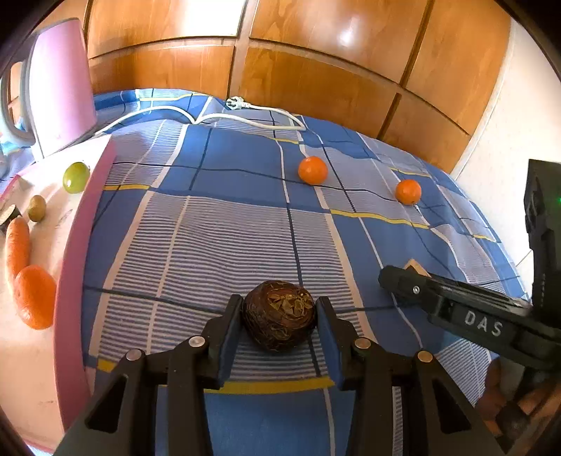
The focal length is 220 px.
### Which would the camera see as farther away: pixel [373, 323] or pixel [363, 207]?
Pixel [363, 207]

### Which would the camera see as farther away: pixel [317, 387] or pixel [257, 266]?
Pixel [257, 266]

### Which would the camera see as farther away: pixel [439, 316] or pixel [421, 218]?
Pixel [421, 218]

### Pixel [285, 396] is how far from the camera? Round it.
9 centimetres

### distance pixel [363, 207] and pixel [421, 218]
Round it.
11 centimetres

